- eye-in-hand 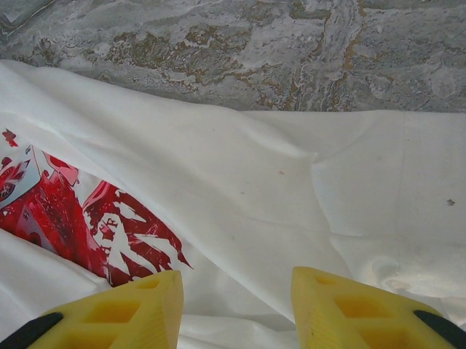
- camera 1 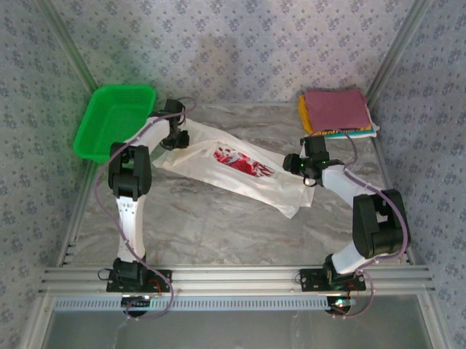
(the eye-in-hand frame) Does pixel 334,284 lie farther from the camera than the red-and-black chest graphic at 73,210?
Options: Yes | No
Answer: No
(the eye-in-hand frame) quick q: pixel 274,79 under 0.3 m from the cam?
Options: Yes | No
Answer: Yes
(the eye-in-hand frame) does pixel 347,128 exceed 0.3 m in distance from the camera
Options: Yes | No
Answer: No
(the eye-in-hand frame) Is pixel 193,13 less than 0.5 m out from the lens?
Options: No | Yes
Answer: Yes
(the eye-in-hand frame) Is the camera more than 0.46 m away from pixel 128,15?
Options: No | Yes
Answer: No
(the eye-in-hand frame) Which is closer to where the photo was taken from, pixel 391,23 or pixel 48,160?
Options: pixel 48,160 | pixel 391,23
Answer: pixel 391,23
